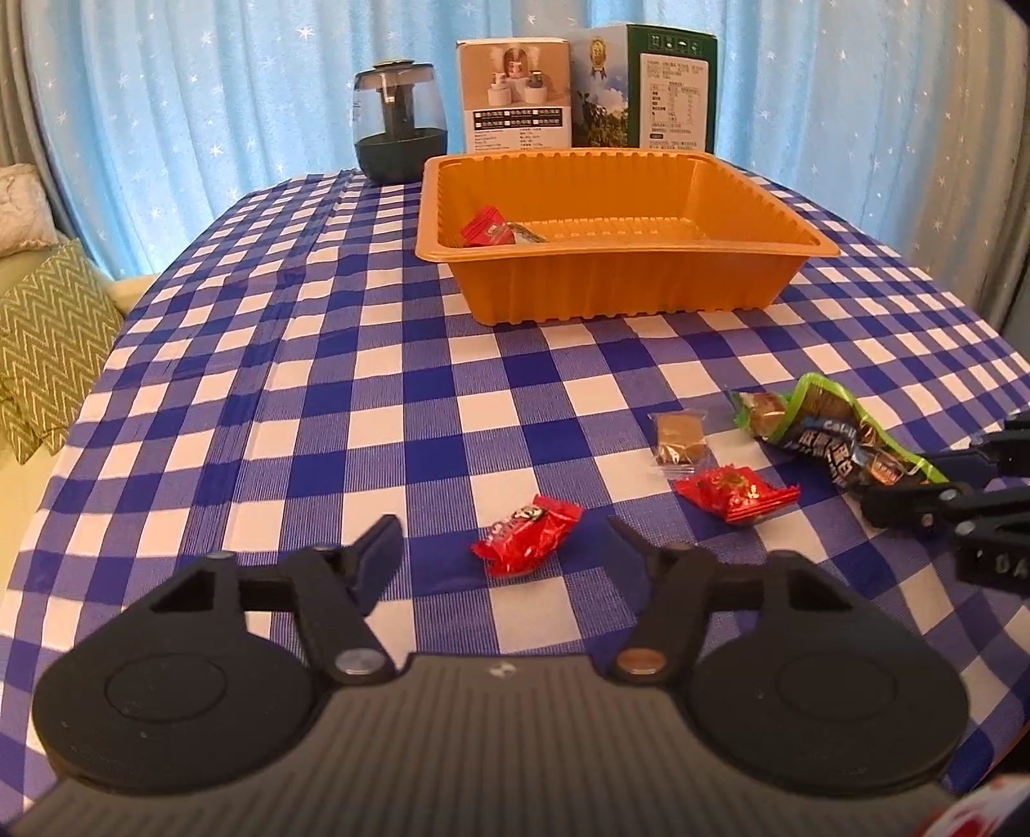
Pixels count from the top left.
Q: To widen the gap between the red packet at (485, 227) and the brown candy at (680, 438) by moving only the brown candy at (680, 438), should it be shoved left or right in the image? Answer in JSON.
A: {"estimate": "right"}
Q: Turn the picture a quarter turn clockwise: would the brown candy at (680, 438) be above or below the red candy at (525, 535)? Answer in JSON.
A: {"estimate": "below"}
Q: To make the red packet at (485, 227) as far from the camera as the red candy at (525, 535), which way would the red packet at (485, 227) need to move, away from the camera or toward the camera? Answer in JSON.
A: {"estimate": "toward the camera"}
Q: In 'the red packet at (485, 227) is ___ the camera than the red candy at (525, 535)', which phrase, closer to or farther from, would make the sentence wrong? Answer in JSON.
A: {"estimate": "closer to"}
